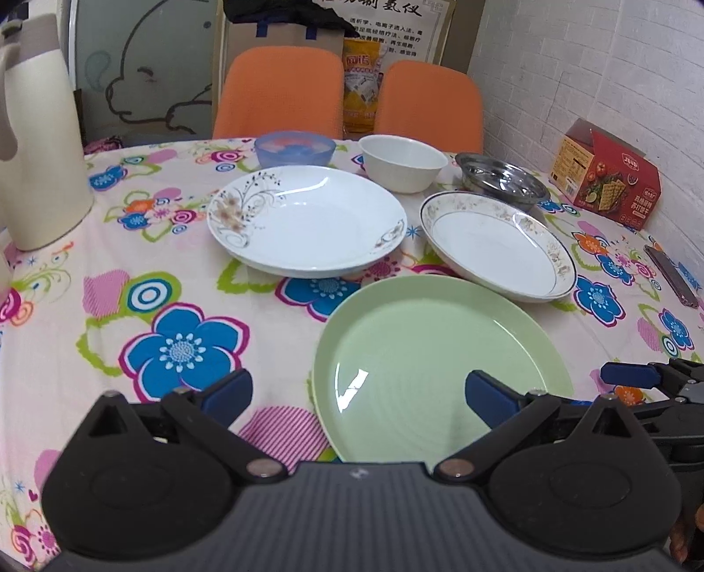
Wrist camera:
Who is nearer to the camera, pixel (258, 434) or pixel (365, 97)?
The nearer one is pixel (258, 434).

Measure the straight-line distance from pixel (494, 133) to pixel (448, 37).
It's about 53 centimeters.

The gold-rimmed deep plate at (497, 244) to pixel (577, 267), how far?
approx 12 centimeters

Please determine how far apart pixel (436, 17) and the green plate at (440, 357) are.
Looks like 149 centimeters.

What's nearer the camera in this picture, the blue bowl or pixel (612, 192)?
That's the blue bowl.

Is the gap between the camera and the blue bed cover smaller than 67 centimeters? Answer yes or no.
This image doesn't seem to have a blue bed cover in it.

